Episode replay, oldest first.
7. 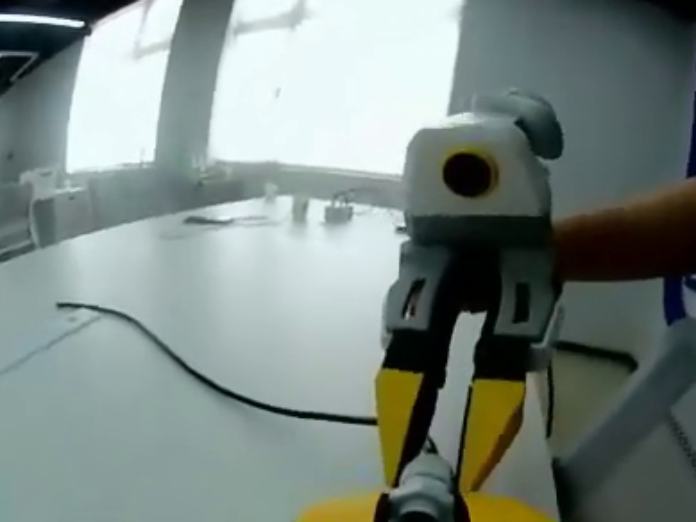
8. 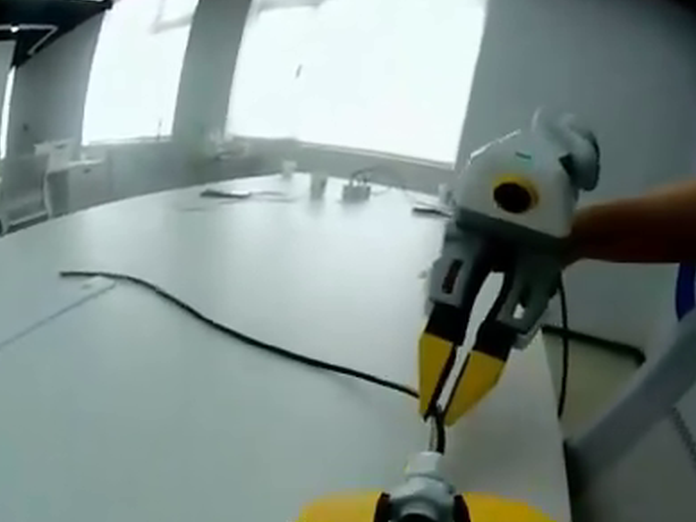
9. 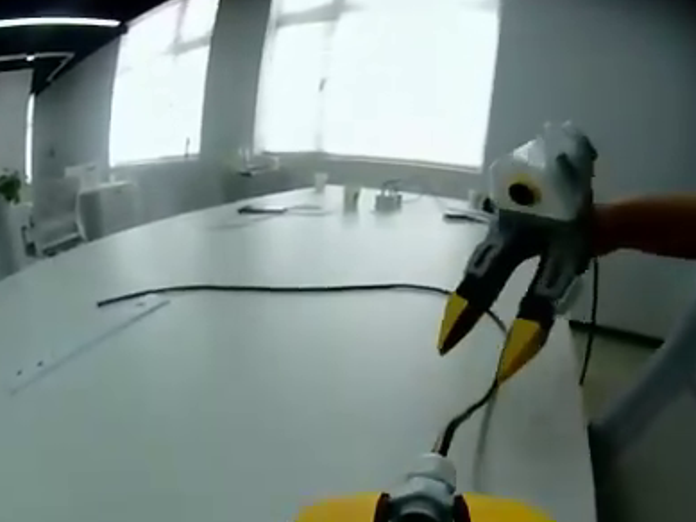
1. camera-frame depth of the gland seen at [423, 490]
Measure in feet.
~0.3 feet
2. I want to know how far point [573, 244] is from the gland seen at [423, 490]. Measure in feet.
~0.8 feet
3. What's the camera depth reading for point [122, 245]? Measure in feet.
~2.9 feet
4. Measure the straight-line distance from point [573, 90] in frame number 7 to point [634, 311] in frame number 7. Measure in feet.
~5.2 feet
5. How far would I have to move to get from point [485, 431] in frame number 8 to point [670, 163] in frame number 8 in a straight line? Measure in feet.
~8.1 feet
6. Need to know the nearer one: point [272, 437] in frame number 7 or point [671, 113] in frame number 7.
point [272, 437] in frame number 7
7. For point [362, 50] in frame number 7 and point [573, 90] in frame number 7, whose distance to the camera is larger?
point [362, 50] in frame number 7
